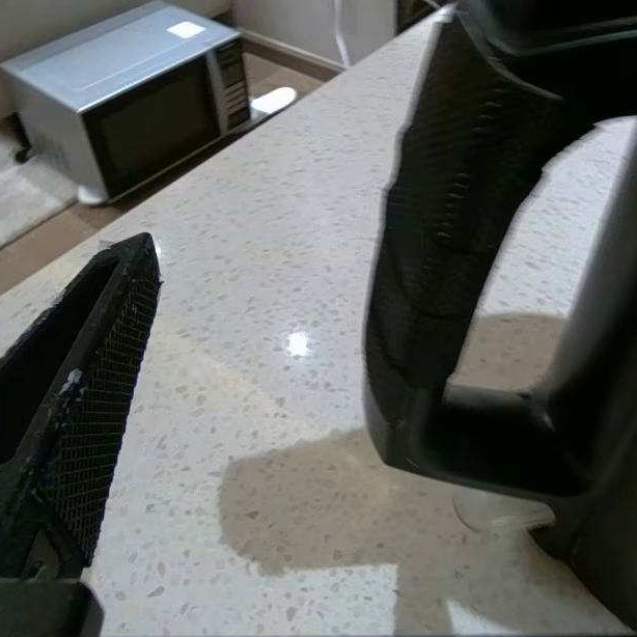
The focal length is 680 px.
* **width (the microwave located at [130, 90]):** 1.8 feet
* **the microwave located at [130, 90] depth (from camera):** 4.8 feet
